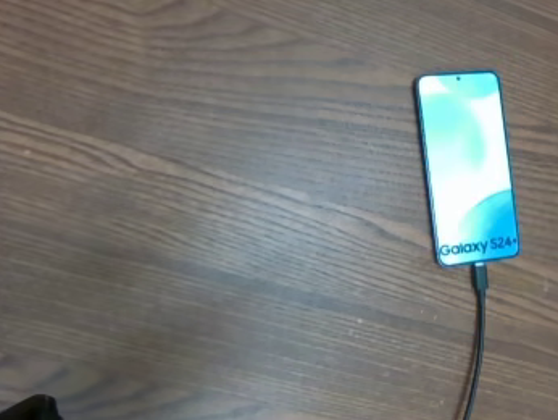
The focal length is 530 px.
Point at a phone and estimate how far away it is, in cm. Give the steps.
Pixel: (462, 118)
Edges: (455, 71), (479, 261)
Span in the image = sqrt((479 - 455)**2 + (261 - 71)**2) = 192 px
True span ~ 15.7 cm
Depth = focal length * true span / span in the image = 530 * 15.7 / 192 = 43.3 cm
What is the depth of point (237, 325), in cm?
39.5
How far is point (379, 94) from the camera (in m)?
0.424
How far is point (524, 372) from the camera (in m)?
0.447
